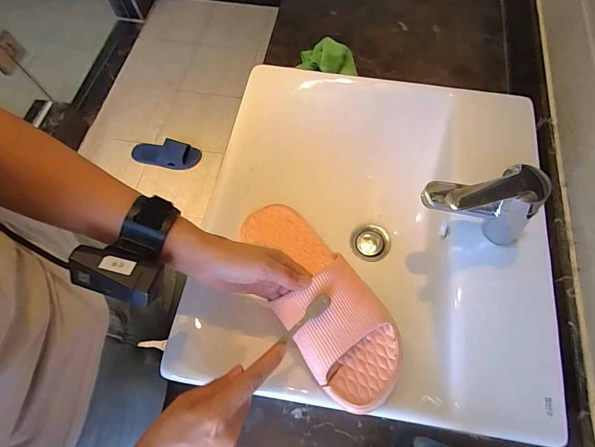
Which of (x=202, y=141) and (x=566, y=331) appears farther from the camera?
(x=202, y=141)

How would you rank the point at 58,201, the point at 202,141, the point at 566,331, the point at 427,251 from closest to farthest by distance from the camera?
1. the point at 58,201
2. the point at 566,331
3. the point at 427,251
4. the point at 202,141

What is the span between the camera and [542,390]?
36.1 centimetres

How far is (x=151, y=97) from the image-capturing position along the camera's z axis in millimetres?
1572

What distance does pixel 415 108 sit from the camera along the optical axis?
55.1 cm

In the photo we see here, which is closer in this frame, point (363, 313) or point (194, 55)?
point (363, 313)

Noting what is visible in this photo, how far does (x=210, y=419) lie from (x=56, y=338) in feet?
0.489

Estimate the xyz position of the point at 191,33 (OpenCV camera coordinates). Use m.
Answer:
(-0.474, -0.858, 1.666)

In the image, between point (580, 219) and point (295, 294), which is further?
point (580, 219)

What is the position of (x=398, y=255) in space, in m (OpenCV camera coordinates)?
(0.155, 0.048, 0.529)

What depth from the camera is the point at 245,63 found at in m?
1.618

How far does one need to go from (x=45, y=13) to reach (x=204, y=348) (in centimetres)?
204.8

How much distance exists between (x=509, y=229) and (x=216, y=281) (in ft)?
1.141

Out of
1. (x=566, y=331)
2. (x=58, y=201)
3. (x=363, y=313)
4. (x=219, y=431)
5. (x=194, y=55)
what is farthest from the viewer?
(x=194, y=55)

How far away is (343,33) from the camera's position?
0.752 metres

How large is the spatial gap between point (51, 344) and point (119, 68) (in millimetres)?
1666

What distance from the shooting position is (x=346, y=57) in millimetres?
688

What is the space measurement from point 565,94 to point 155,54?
1652mm

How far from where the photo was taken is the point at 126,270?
29.5cm

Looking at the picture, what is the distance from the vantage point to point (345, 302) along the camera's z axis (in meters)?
0.356

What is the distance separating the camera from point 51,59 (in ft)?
6.005

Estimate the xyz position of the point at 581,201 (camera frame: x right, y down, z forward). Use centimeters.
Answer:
(37.7, -2.8, 44.5)

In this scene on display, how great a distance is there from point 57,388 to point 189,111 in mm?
1389
